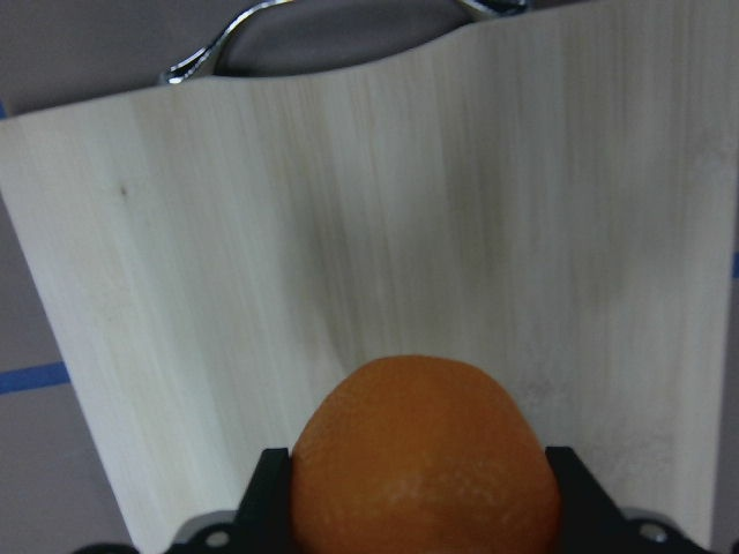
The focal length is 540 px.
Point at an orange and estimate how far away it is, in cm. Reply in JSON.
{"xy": [419, 458], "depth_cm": 11.3}
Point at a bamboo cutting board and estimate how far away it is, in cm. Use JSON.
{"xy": [501, 196], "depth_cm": 20.8}
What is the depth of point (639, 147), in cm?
20.2
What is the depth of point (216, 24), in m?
0.191
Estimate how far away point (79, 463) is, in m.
0.245
